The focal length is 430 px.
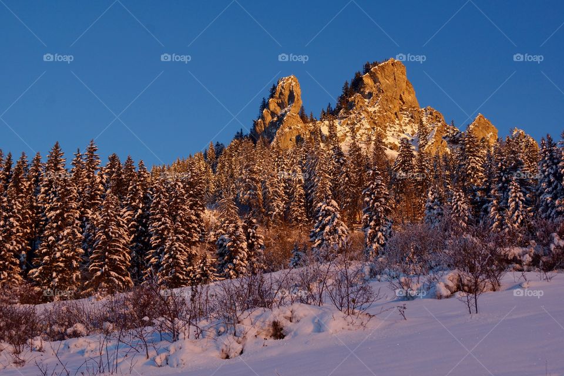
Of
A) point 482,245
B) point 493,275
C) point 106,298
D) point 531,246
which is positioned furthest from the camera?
point 106,298

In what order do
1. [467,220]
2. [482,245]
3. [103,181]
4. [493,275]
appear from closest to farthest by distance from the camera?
[493,275] → [482,245] → [467,220] → [103,181]

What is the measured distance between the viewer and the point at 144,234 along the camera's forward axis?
4766 cm

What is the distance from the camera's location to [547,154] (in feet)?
141

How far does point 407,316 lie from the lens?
302 inches

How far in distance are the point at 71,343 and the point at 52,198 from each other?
147ft

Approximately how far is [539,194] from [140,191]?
144 ft

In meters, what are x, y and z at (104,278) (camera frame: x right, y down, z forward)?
(-15.91, 8.12, 38.34)

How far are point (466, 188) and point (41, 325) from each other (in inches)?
2437

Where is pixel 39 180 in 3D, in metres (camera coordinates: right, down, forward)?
(-30.97, -1.01, 54.75)

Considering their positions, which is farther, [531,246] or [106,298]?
[106,298]

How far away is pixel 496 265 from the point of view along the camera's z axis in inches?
481

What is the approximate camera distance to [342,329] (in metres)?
7.12

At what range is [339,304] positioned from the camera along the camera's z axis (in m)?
8.46

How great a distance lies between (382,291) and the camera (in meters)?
12.1

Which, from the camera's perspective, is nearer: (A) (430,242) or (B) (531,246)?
(B) (531,246)

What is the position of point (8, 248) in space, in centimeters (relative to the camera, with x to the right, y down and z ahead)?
(-2605, 574, 4081)

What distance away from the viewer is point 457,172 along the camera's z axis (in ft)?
225

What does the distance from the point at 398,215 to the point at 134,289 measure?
5043 centimetres

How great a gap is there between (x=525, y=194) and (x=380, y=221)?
59.3 ft

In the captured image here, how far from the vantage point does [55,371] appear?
723 centimetres

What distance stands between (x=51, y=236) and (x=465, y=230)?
37.8m

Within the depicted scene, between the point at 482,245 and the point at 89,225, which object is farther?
the point at 89,225
